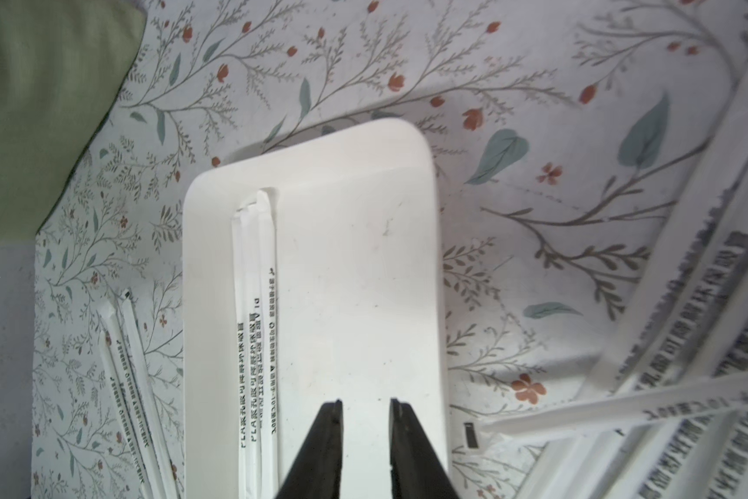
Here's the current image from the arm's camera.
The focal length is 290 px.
- Up or down, in the image from the gripper's camera, to point the fingers at the green pillow near (42, 57)?
- up
- how far left-right is the green pillow near (42, 57) relative to the hand
Measure in centimeters. A rough figure will do. Don't use digits.
- thirty-one centimetres left
- What's the camera depth reading for the green pillow near (42, 57) (centimeters)? A rough figure will do. Don't use digits.
- twenty-eight centimetres
